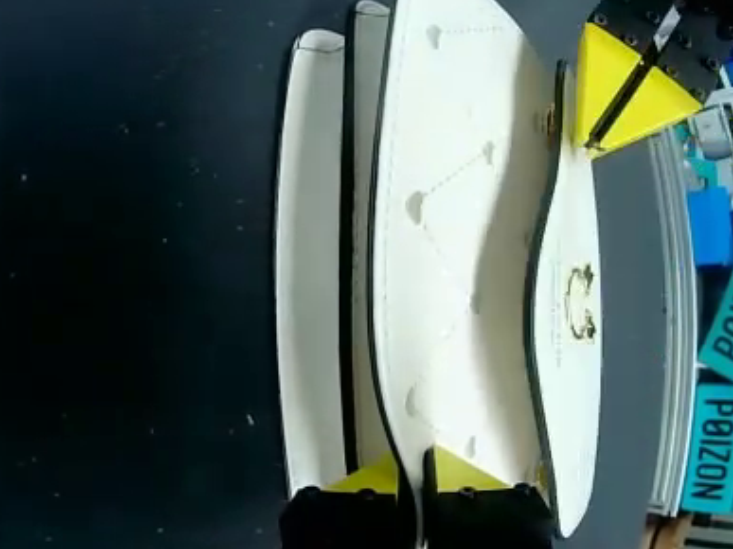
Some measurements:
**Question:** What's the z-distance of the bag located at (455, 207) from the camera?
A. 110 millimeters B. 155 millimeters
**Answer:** A

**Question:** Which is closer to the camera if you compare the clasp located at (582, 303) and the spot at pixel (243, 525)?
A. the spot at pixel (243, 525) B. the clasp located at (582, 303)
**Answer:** A

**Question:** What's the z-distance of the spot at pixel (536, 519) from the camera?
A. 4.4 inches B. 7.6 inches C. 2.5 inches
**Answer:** C

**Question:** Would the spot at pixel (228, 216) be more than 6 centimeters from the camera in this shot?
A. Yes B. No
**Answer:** A

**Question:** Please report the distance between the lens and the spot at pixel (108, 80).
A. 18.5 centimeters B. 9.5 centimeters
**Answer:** B

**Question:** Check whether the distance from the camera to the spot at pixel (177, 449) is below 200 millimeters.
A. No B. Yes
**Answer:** B

